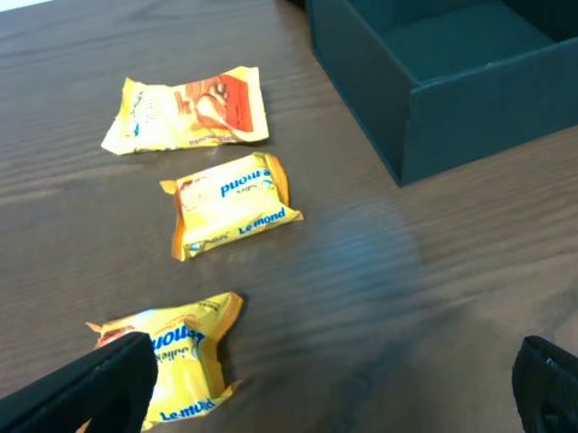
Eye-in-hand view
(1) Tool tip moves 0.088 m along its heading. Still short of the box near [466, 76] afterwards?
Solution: yes
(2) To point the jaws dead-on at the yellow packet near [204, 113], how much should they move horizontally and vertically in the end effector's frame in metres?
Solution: left by 0.091 m and up by 0.016 m
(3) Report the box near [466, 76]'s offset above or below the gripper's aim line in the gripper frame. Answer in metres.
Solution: up by 0.049 m
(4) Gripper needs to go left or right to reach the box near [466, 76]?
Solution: right
